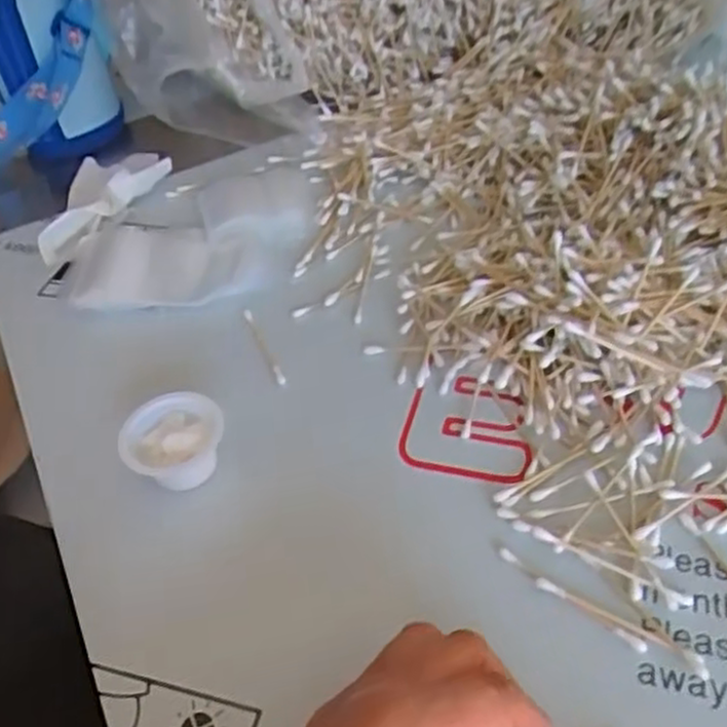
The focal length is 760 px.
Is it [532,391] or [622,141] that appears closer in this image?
[532,391]

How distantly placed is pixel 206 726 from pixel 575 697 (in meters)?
0.153

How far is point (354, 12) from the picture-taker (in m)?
0.620

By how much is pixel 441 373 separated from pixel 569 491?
0.103 meters

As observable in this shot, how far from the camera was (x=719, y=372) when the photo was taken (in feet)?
1.331

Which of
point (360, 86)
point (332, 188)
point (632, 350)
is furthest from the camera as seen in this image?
point (360, 86)

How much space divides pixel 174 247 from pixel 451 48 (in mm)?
316

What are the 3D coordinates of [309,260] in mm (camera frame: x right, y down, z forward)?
(-37, -71, 521)

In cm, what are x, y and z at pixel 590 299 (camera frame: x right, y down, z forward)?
(12.2, -3.4, 40.8)

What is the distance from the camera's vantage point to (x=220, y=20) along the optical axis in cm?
61.2

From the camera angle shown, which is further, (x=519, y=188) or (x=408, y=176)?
(x=408, y=176)

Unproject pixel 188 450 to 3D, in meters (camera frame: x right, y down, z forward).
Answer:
(-0.091, 0.045, 0.397)

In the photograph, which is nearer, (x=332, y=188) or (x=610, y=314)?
(x=610, y=314)

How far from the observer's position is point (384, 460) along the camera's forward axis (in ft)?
1.341

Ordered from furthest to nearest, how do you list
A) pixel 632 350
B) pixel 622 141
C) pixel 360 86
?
1. pixel 360 86
2. pixel 622 141
3. pixel 632 350

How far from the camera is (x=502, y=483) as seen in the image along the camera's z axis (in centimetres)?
38.6

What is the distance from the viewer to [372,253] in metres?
0.520

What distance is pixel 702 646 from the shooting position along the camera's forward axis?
1.050ft

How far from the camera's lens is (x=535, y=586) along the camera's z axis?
0.342m

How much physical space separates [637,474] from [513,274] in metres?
0.140

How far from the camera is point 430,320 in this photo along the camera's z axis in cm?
46.0

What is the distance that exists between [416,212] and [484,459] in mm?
221

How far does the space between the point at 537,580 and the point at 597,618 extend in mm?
29
